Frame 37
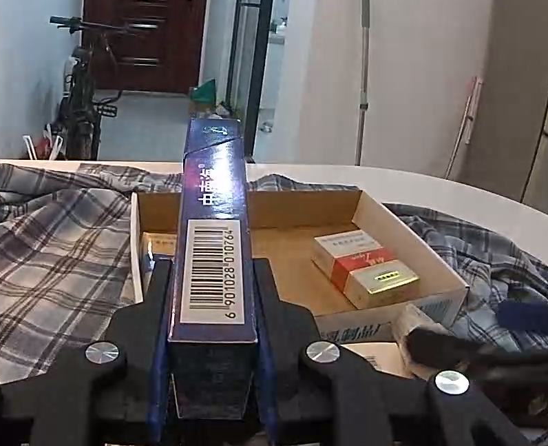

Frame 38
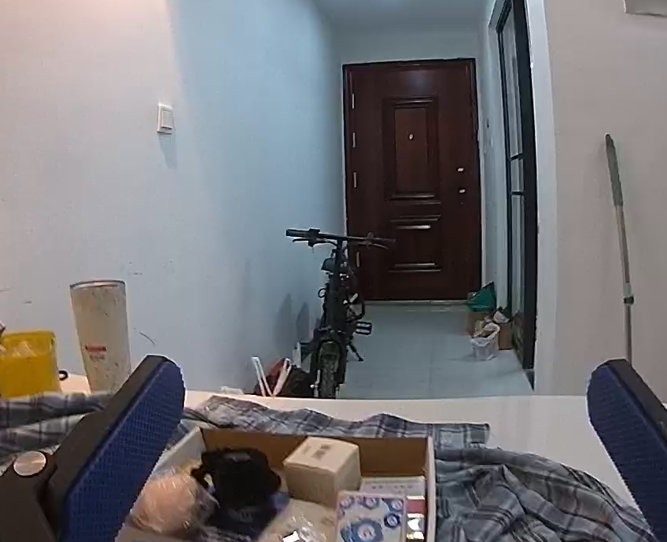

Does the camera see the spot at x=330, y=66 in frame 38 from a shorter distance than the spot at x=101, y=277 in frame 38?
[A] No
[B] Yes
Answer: A
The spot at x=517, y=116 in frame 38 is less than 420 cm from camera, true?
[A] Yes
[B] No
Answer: A
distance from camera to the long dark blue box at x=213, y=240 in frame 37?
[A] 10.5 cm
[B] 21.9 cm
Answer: A
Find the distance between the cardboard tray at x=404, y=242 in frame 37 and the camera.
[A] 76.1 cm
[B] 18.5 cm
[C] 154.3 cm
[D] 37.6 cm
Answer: D
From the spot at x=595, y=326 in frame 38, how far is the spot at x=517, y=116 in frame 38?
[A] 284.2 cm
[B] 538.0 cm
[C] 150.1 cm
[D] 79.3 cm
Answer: C
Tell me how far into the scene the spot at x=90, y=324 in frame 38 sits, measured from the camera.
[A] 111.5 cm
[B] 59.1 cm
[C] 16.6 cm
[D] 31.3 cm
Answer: B
